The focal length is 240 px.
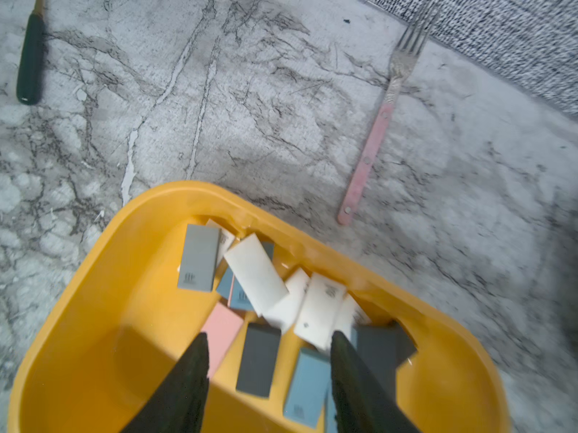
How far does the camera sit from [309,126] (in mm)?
232

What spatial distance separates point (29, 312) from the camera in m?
0.174

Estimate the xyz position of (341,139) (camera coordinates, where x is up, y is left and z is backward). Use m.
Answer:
(0.068, -0.049, -0.234)

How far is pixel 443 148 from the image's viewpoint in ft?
0.804

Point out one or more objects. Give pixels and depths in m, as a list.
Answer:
- storage box (76, 355): 0.142 m
- dark grey eraser (258, 360): 0.173 m

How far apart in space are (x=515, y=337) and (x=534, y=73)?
0.753 ft

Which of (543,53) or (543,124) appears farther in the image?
(543,124)

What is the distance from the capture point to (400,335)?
0.188m

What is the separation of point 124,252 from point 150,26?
0.218m

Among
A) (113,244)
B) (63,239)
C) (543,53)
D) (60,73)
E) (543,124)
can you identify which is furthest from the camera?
(543,124)

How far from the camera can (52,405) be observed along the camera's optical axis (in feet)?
0.414

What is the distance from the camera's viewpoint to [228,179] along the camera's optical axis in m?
0.212

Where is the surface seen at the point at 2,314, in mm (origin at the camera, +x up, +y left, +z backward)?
(-70, 219, -171)

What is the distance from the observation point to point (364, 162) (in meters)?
0.221

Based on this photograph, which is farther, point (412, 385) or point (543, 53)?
point (543, 53)

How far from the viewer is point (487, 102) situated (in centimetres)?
26.1

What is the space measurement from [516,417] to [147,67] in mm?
422

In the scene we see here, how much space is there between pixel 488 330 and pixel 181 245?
0.263 meters
